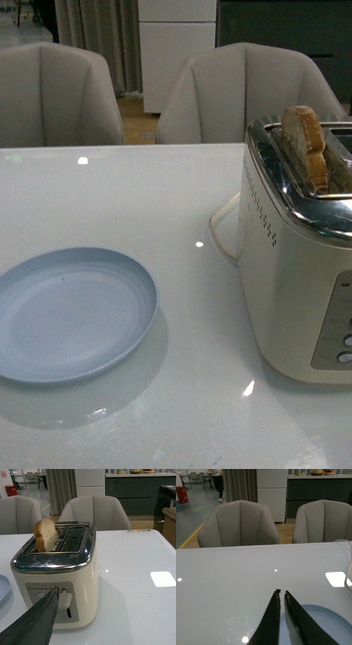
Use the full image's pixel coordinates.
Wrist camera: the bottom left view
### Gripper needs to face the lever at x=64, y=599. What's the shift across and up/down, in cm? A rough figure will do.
7 centimetres left; 12 centimetres down.

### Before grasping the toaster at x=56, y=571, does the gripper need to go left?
Yes.

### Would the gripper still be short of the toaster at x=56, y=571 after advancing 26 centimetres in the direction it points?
No.

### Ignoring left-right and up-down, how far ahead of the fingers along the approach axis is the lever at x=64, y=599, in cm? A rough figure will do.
11 centimetres.

